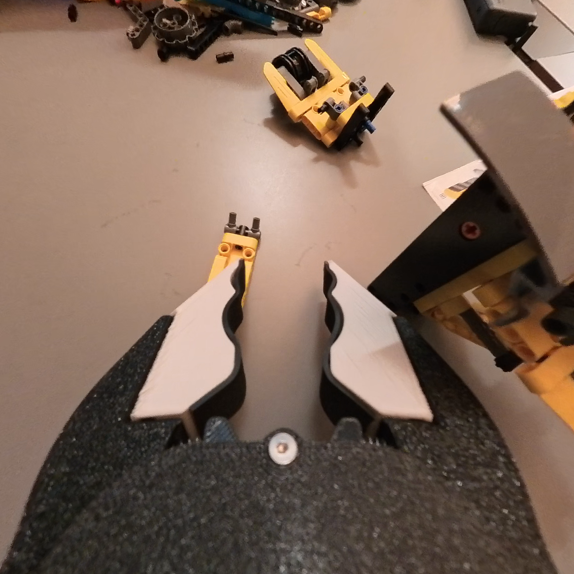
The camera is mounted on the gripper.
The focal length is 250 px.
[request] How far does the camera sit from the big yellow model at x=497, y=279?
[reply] 3.9 in
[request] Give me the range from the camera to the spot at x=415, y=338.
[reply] 3.3 in
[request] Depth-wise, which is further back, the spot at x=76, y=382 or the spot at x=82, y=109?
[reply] the spot at x=82, y=109
